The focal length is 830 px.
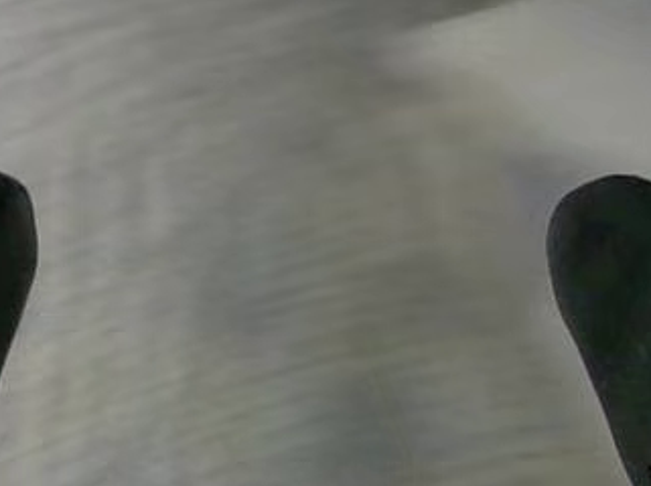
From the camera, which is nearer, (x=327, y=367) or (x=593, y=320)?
(x=593, y=320)

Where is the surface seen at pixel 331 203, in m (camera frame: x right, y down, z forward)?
(0.004, -0.030, 0.621)

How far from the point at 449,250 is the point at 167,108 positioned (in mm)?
273

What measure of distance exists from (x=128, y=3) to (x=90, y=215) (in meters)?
0.327

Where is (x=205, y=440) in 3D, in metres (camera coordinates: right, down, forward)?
(-0.069, 0.112, 0.473)

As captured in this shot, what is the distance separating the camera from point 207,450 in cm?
46.8

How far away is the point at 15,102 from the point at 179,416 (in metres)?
0.359

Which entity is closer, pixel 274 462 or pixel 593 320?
pixel 593 320

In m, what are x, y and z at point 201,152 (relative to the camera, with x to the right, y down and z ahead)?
(-0.100, -0.072, 0.653)

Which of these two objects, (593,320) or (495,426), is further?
(495,426)

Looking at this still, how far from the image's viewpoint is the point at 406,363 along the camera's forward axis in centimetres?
52.4

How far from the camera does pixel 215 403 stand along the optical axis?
1.607ft

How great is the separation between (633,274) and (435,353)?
0.449 m

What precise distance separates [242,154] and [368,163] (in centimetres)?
10.1

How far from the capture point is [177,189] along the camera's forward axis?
24.37 inches

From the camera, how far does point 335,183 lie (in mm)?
638

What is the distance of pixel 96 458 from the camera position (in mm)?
459

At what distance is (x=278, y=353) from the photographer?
0.520 metres

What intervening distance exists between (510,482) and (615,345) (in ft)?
1.330

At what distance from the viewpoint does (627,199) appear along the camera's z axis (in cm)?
9.5

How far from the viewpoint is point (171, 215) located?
0.599m
